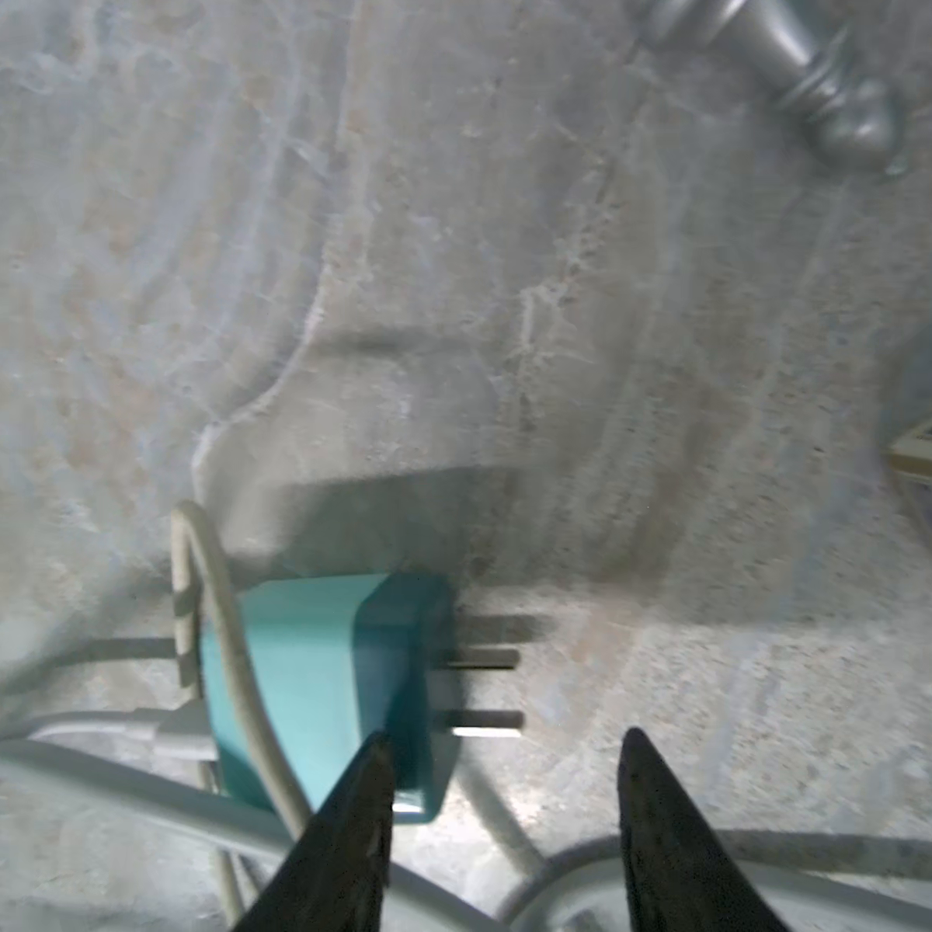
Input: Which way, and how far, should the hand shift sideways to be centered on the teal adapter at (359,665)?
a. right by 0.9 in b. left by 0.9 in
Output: b. left by 0.9 in
